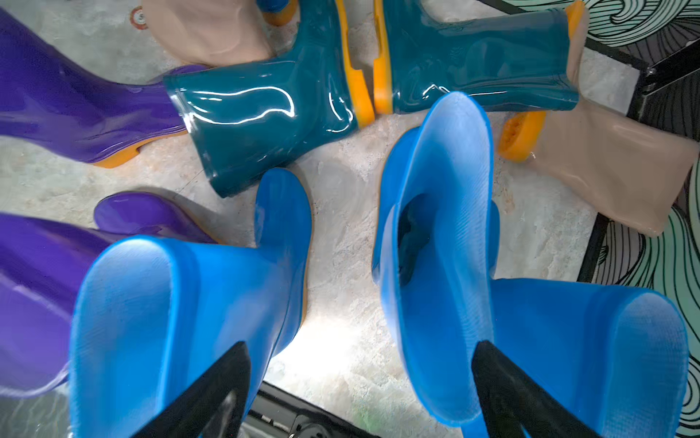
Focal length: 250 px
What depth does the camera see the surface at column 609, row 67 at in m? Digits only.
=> 0.456
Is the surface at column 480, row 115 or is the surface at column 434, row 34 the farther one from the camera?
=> surface at column 434, row 34
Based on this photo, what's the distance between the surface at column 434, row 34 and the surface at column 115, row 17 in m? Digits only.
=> 0.550
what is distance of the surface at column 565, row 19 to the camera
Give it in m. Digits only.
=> 0.361
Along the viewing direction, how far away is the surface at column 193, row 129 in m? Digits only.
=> 0.355
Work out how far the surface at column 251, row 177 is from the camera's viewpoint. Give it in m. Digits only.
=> 0.386
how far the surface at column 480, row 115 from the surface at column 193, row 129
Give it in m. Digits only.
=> 0.381
